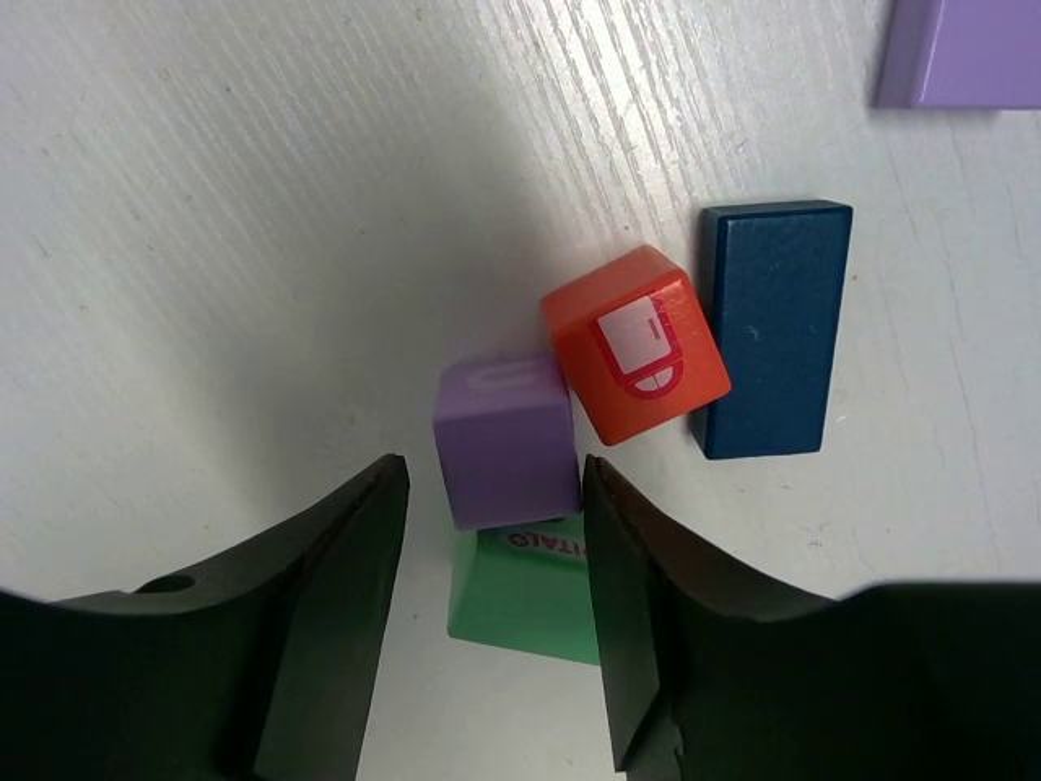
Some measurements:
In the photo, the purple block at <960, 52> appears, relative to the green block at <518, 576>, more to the right.
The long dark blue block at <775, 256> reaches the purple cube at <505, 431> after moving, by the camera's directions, 0.059 meters to the left, 0.038 meters down and 0.004 meters back.
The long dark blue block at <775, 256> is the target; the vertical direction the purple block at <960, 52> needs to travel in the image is down.
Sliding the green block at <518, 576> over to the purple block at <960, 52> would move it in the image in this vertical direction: up.
